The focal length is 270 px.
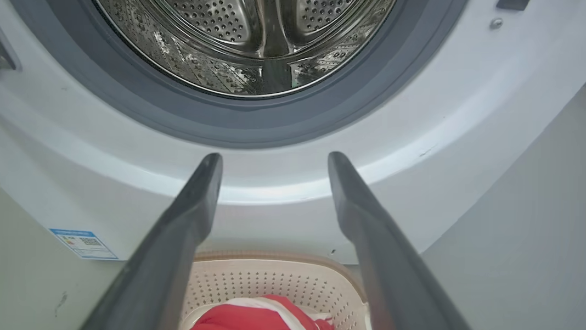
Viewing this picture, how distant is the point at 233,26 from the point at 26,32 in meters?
0.461

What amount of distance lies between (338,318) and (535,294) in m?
0.417

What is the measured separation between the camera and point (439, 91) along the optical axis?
244 mm

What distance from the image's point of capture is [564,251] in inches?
23.09

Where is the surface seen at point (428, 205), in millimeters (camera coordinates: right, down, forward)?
(174, 51, 353)

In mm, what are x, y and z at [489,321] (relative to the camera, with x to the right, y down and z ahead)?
(350, 278, 490)

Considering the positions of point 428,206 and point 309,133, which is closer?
point 309,133

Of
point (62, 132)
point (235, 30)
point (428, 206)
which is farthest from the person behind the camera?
point (235, 30)

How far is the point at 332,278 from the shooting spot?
38.7cm

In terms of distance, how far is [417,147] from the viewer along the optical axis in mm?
283

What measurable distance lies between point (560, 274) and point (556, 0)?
62.0 centimetres

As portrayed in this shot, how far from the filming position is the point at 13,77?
0.215 metres

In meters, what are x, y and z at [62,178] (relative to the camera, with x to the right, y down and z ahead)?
(-0.264, 0.016, 0.291)

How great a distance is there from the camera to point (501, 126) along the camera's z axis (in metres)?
0.253

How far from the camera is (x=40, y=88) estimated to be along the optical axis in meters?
0.226

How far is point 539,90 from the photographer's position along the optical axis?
223mm

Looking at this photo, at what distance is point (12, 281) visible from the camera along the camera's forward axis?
46.0cm

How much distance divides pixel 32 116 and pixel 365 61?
0.333 metres

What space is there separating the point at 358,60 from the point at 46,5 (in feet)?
0.881

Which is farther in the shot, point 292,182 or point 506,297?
point 506,297

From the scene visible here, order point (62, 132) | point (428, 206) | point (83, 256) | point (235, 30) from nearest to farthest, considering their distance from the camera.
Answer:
1. point (62, 132)
2. point (428, 206)
3. point (83, 256)
4. point (235, 30)

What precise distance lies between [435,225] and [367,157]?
182 millimetres

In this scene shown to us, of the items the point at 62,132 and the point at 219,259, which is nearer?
the point at 62,132
